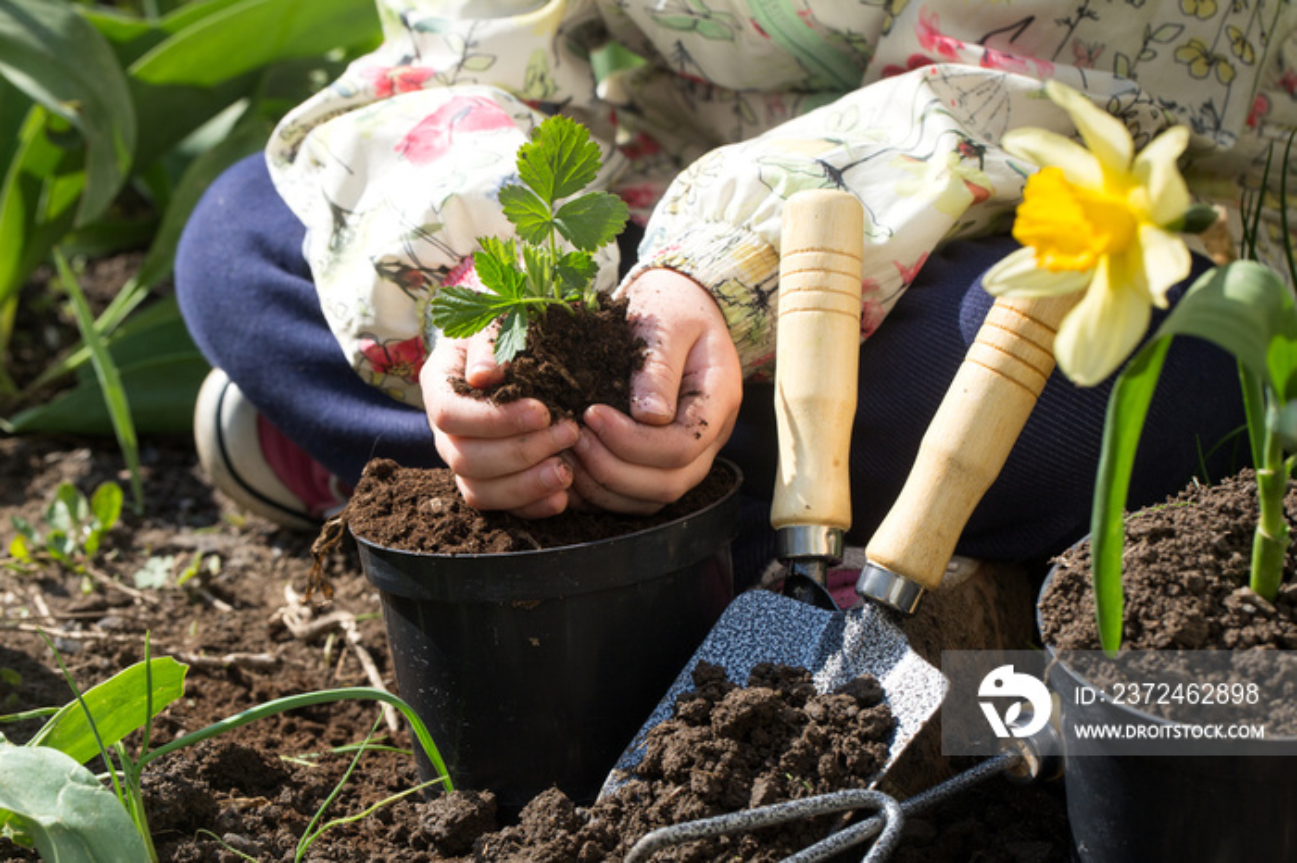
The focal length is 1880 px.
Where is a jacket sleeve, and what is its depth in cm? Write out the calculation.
Location: (869, 158)
Edge pixels: (629, 280), (1133, 87)
Apparent size = sqrt((1133 - 629)^2 + (280 - 87)^2) = 540 px
Real size: about 19.8 cm
Distance = focal length * real size / apparent size = 1880 * 19.8 / 540 = 68.9 cm
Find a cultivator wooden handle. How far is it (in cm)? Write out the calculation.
Location: (816, 360)
Edge pixels: (808, 526), (823, 189)
Apparent size = sqrt((823 - 808)^2 + (526 - 189)^2) = 337 px
Real size: about 11.3 cm
Distance = focal length * real size / apparent size = 1880 * 11.3 / 337 = 63.0 cm
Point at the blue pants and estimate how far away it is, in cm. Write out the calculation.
Location: (888, 430)
Edge pixels: (184, 312), (1244, 460)
Apparent size = sqrt((1244 - 184)^2 + (460 - 312)^2) = 1070 px
Real size: about 40.7 cm
Distance = focal length * real size / apparent size = 1880 * 40.7 / 1070 = 71.5 cm
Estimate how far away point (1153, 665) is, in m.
0.518
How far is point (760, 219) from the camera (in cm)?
68.3
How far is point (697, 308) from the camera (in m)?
0.661
